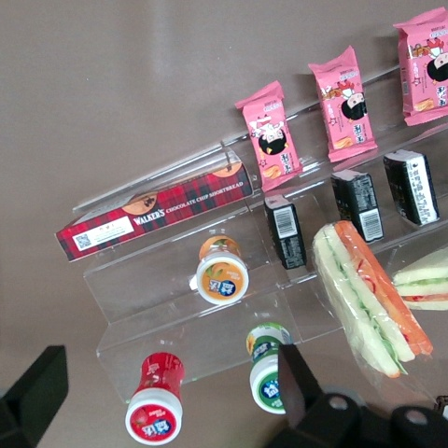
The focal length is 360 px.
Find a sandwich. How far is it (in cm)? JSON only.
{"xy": [384, 333], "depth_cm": 30.9}
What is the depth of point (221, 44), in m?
0.48
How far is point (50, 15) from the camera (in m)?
0.48
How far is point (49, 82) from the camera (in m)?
0.50
